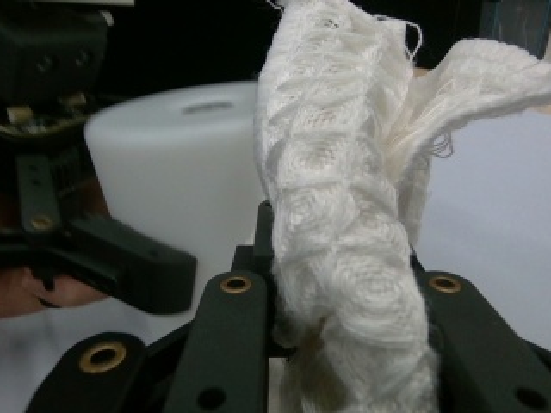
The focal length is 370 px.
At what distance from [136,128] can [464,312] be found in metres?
0.105

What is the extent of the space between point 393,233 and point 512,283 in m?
0.199

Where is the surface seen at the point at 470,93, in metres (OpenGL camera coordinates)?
(0.047, 0.027, -0.088)

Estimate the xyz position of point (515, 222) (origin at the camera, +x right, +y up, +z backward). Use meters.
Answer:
(0.171, -0.012, -0.258)

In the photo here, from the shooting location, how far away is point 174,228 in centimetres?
12.5

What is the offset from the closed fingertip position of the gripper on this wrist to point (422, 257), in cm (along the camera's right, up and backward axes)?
(8.8, -2.6, -14.0)

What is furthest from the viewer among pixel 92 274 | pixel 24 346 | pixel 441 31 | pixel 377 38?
pixel 441 31

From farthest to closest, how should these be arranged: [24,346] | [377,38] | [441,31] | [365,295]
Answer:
[441,31] > [24,346] > [377,38] > [365,295]

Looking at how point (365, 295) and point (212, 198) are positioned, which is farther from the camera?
point (212, 198)

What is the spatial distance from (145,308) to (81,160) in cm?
8.2

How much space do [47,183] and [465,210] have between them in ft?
0.876

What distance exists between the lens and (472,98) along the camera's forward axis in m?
0.087

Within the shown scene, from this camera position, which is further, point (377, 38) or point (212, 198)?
point (212, 198)

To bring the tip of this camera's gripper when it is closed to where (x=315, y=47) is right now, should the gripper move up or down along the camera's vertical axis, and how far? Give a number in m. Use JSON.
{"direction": "up", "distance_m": 0.046}

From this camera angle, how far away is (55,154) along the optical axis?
0.152 metres

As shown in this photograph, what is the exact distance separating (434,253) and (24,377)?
0.279m

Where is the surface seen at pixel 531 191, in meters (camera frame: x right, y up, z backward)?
(0.196, 0.011, -0.279)

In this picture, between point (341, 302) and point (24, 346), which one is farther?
point (24, 346)

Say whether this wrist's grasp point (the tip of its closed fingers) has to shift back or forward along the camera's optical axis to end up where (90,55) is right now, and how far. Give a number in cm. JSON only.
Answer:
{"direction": "forward", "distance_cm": 4.2}

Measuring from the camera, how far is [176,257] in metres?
0.115

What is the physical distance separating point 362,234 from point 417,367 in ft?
0.079

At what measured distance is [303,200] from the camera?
0.071 m

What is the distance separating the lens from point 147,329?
25.2 centimetres

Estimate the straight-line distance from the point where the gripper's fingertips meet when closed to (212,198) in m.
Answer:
0.037

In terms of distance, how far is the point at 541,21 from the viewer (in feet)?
5.050

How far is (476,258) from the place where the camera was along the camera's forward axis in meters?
0.241

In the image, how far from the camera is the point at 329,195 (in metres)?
0.071
